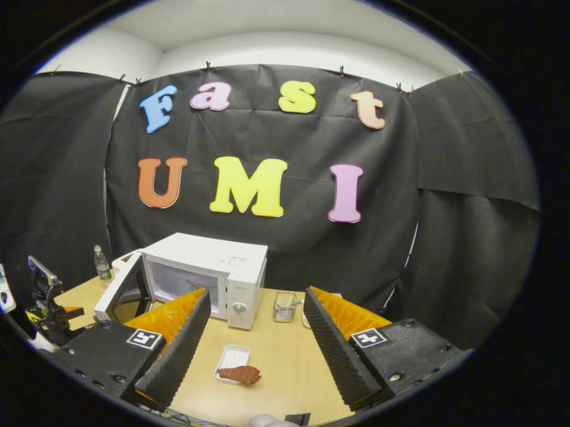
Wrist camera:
**From this vantage point, how far off is the surface at (288, 140), in cm? Number only.**
83.5

**Which is further off, the dish at (231, 358) or the open microwave at (207, 260)?**
open microwave

**Can you tell me whether the surface at (147, 260) or the surface at (131, 172) is closer to the camera?**
surface at (147, 260)

**How far is the surface at (377, 268) from where the picture was taken, in cm? Number only.**
89.2

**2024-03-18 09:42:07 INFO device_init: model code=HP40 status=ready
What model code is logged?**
The model code is HP40.

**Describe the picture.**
A two-jawed gripper reaches over a light wooden table holding a white microwave, a bottle and a small tray with a reddish-brown food-like item, in front of black curtains with colourful letters.

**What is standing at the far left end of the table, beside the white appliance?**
It is a clear plastic bottle with a green label.

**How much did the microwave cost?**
The photo can't show its price.

